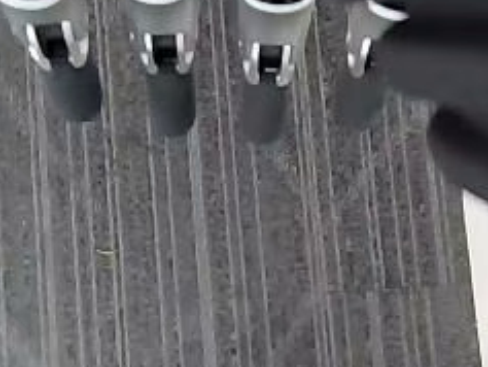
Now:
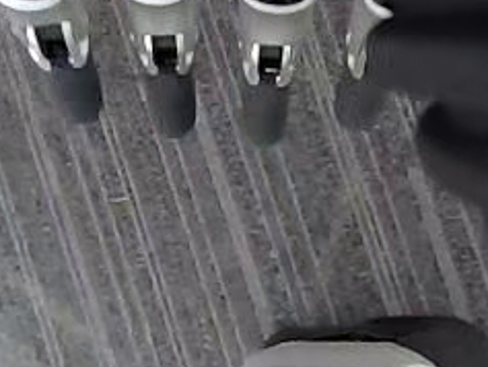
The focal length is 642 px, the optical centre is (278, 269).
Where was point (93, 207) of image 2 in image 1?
[78, 253]
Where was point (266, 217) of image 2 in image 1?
[236, 302]
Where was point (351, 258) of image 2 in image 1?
[301, 357]
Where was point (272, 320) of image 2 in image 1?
out of view
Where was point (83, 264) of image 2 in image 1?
[53, 304]
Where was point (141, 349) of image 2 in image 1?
out of view
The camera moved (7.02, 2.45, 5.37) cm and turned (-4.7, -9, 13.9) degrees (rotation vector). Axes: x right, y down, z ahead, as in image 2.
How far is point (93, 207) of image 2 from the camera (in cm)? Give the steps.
Match in image 1: (78, 253)
Lens distortion: small
With the camera's turn undone = (78, 253) rotated by (4.7, 9, -13.9) degrees = (179, 237)
Parallax in x = 179 - 93 = 86 px
Pixels from centre = 179 - 278 = -99 px
Depth = (focal length * move right - pixels from centre * move ahead) / parallax = (642 * 7.02 - (-99) * 5.37) / 86 = (4506.84 - (-531.63)) / 86 = 5038.47 / 86 = 58.6 cm
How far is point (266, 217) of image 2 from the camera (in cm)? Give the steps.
Match in image 1: (236, 302)
Lens distortion: small
With the camera's turn undone = (236, 302) rotated by (4.7, 9, -13.9) degrees = (339, 247)
Parallax in x = 339 - 266 = 73 px
Pixels from centre = 339 - 278 = 61 px
Depth = (focal length * move right - pixels from centre * move ahead) / parallax = (642 * 7.02 - 61 * 5.37) / 73 = (4506.84 - 327.57) / 73 = 4179.27 / 73 = 57.3 cm
